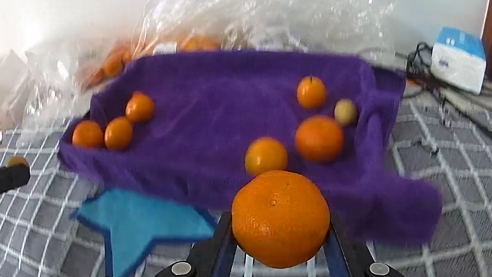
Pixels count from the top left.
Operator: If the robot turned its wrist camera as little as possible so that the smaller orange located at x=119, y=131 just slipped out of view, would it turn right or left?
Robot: right
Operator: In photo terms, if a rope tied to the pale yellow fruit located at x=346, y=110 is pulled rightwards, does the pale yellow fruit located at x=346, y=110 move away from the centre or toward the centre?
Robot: away from the centre
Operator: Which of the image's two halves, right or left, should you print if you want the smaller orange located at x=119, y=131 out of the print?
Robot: right
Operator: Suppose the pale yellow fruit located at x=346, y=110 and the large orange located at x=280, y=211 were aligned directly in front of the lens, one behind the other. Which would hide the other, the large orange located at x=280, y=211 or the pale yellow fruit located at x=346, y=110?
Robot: the large orange
